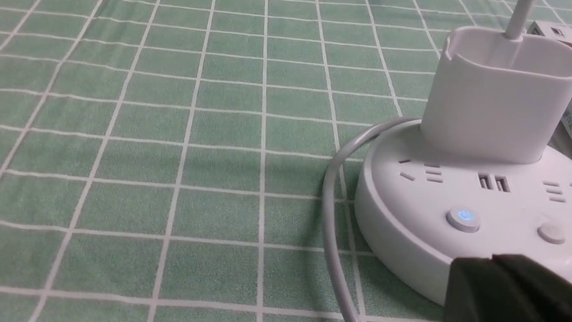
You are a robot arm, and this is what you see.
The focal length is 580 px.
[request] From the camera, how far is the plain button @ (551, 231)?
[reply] About 289 mm
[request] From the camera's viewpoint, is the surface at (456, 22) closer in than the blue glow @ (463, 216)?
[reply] No
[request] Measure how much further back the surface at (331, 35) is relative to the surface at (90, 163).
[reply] About 167 mm
